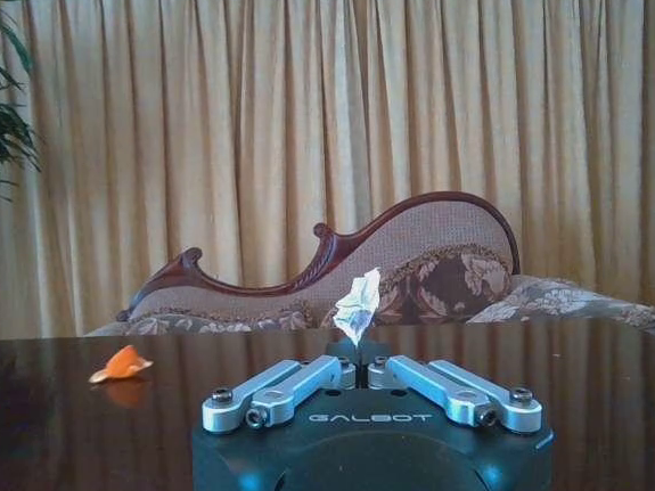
i need the depth for the spot at (286,107)
A rough figure will do. Don't use digits. -> Two hundred forty-one centimetres.
Let me know the depth of the spot at (38,348). A rough figure will do. Don't use digits. -> Sixty-seven centimetres.
Depth reading at the orange scrap at (119,365)? A rough figure will do. Don't use digits. -> Fifty-one centimetres.
Which has the larger depth value, the spot at (488,307) or the spot at (281,221)? -> The spot at (281,221).
Which of the spot at (232,106) and the spot at (285,321) is the camera farther from? -> The spot at (232,106).
What's the depth of the spot at (182,37) in this frame? A rough figure will do. Don't use digits. -> Two hundred forty-two centimetres.
